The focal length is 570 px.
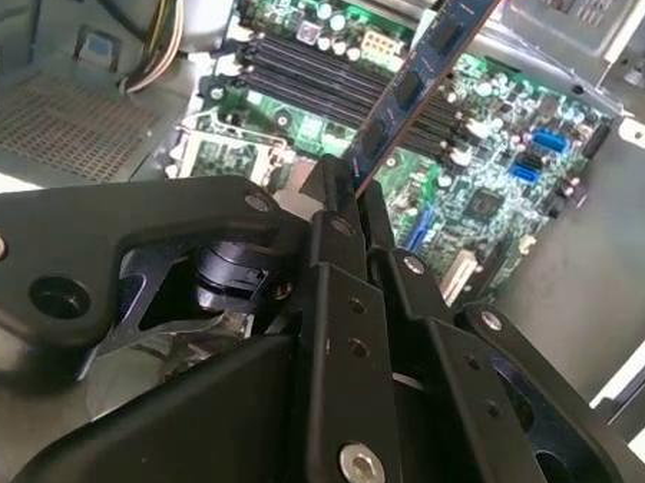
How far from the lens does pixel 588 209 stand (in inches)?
14.06

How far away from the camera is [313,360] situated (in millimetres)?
77

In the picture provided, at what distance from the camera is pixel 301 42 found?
326mm

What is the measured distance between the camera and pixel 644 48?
1.117 ft

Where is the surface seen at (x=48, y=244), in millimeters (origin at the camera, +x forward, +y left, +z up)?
(75, 37, 0)

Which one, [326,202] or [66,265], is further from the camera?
[326,202]

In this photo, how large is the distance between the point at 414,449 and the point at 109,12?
0.331 metres

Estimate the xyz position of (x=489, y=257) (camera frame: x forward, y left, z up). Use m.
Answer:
(0.405, -0.119, -0.011)

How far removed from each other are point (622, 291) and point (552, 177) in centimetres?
9.7

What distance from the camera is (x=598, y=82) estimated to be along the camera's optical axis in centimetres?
21.1

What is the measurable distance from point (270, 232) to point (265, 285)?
11mm

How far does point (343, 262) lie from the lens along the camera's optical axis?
108 millimetres

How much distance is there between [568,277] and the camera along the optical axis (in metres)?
0.358

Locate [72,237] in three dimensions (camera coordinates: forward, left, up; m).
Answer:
(0.079, 0.035, 0.001)

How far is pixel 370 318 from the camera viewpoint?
0.091 m

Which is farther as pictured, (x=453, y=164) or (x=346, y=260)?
(x=453, y=164)

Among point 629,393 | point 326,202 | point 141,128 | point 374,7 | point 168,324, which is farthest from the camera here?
point 374,7

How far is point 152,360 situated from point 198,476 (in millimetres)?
318

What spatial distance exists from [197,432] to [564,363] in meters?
0.316

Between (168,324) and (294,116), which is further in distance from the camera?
(294,116)

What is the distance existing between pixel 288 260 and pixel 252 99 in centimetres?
25.7

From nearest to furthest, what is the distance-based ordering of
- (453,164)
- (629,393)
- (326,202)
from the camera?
(326,202) < (629,393) < (453,164)

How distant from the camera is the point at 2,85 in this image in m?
0.282
